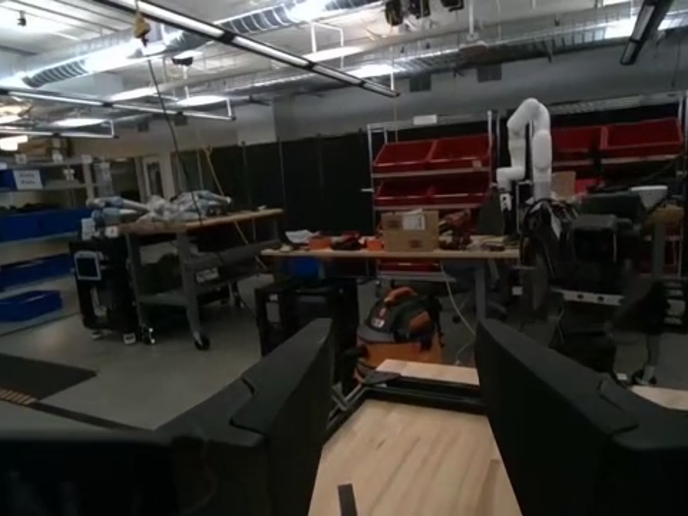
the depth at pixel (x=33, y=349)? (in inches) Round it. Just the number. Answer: 149
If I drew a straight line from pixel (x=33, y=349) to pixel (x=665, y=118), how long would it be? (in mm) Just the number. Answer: 5305
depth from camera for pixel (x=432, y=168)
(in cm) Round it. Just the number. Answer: 369
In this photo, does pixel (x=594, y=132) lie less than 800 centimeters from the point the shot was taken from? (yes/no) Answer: Yes.
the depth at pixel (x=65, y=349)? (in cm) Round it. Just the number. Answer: 373
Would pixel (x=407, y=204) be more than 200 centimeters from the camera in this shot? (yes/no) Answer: Yes.
